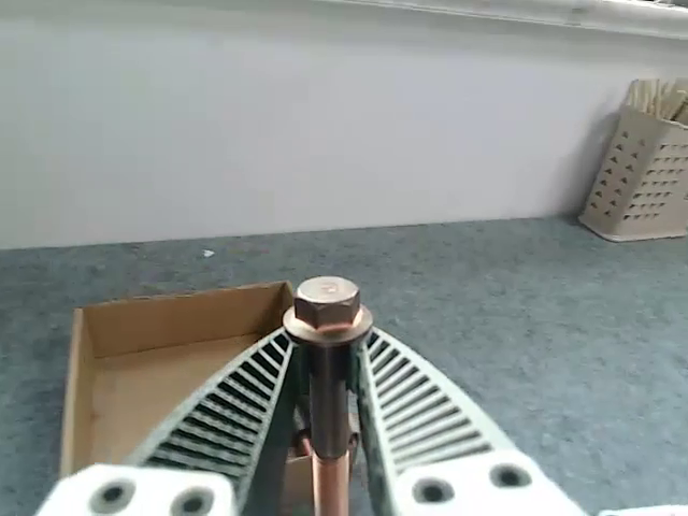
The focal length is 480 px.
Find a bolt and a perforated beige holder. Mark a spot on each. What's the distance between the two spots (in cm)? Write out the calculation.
Bolt: at (328, 312), depth ≈ 11.0 cm
Perforated beige holder: at (645, 161), depth ≈ 57.1 cm
Difference in the image plane ≈ 37.9 cm
Depth difference = 57.1 - 11.0 = 46.1 cm
Distance = √(difference in the image plane² + depth difference²) = √(37.9² + 46.1²) = 59.7 cm
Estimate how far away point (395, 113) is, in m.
0.511
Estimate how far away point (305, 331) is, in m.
0.113
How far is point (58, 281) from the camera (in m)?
0.433
